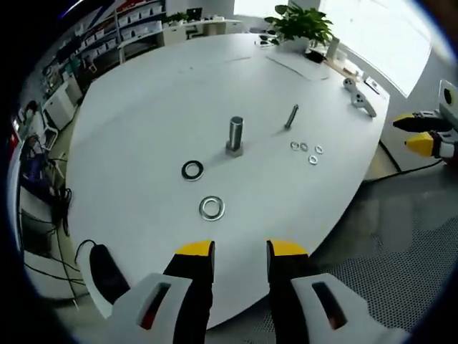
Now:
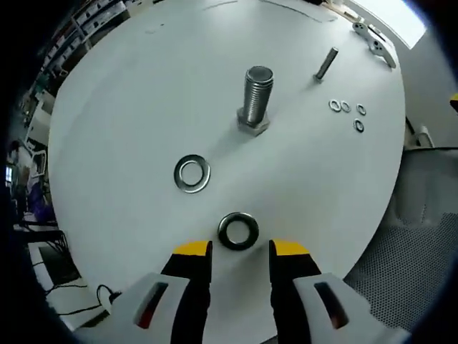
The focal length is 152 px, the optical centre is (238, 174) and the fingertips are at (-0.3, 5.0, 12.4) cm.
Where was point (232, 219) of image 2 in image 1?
[209, 200]
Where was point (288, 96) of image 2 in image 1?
[261, 137]
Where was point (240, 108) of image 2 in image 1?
[228, 140]
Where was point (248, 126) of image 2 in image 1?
[231, 150]
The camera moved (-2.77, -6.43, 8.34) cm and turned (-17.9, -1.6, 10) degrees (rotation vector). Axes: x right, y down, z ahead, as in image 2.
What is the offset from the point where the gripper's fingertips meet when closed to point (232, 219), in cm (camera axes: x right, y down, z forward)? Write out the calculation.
Match in image 1: (209, 200)
Lens distortion: small
Without the rotation = (209, 200) rotated by (17.9, 1.6, -10) degrees = (214, 157)
Shift in y = 157 − 219 = -62 px
Pixels from centre = 157 − 174 = -17 px
Depth = (focal length × move down − pixels from centre × move ahead) / shift = (152 × (-6.43) − (-17) × 8.34) / (-62) = (-977.36 − (-141.78)) / (-62) = -835.58 / (-62) = 13.5 cm
Right of the camera = (x − centre x) × depth / focal length = (232 − 238) × 13.5 / 152 = -0.5 cm
Down from the camera = (y − centre y) × depth / focal length = (219 − 174) × 13.5 / 152 = 4.0 cm
Offset = (right, down, depth) − fingertips = (-0.5, 4.0, 13.5) − (-0.3, 5.0, 12.4) = (-0.2, -1.0, 1.1) cm
Between the fingers? maybe
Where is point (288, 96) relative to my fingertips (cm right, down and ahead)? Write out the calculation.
Match in image 1: (261, 137)
Lens distortion: too large to triangulate
Depth ≈ 15.3 cm
Right of the camera ≈ 5.9 cm
Down from the camera ≈ -9.1 cm
Offset = (right, down, depth) − fingertips = (5.9, -9.1, 15.3) − (-0.3, 5.0, 12.4) = (6.2, -14.1, 2.9) cm
Between the fingers? no
